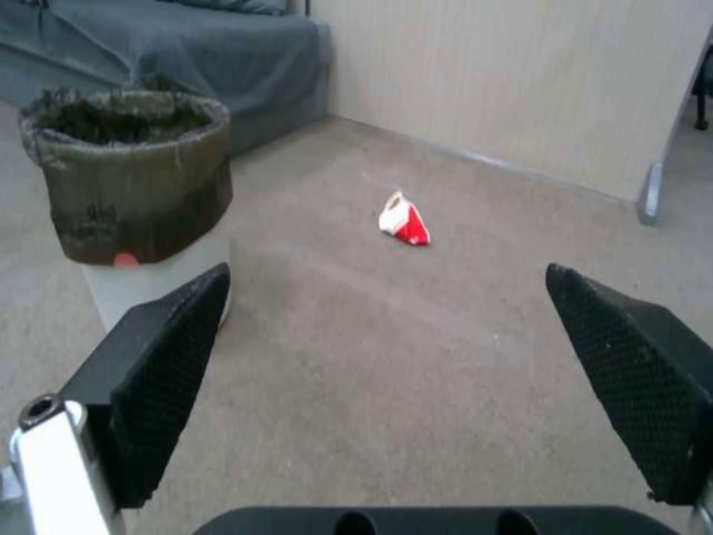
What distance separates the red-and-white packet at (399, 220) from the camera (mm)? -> The camera is 926 mm from the red-and-white packet at (399, 220).
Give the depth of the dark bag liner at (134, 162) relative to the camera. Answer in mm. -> 432 mm or so.
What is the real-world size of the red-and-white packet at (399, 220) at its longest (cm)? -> I'd say 11.8 cm.
